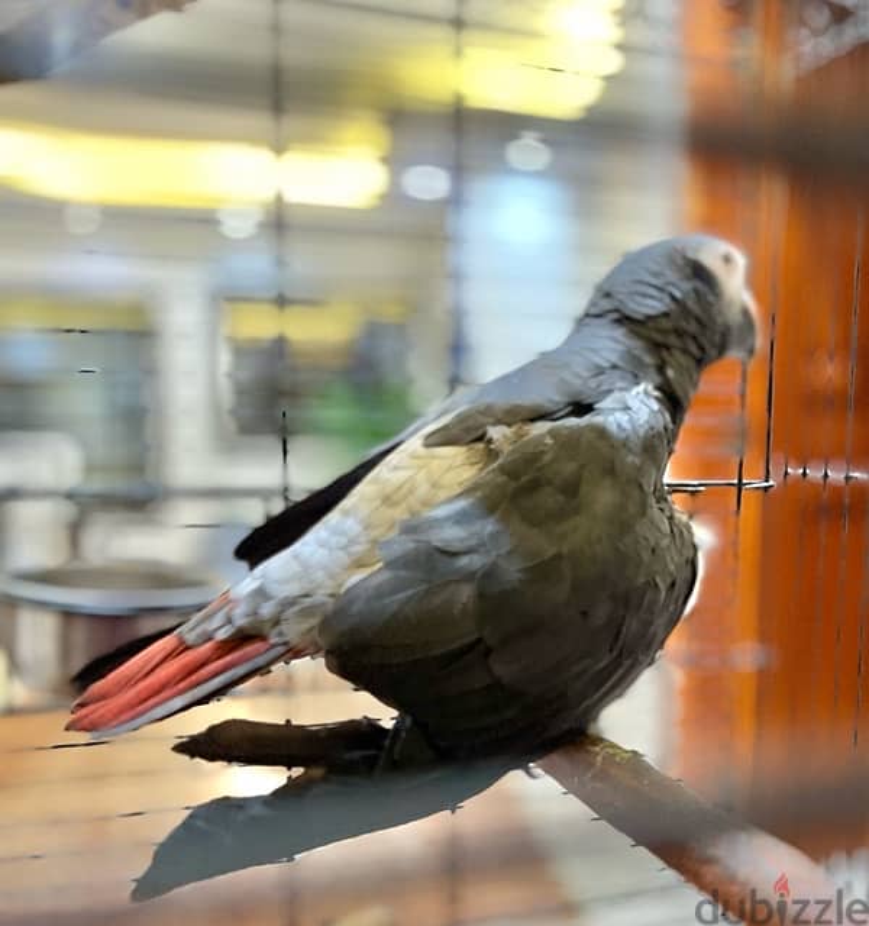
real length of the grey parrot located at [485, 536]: 25.5 centimeters.
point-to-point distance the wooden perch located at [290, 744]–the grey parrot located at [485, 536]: 11.3 centimeters.
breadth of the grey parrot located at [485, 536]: 11.4 centimeters.
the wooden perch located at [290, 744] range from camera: 47.9 centimeters.
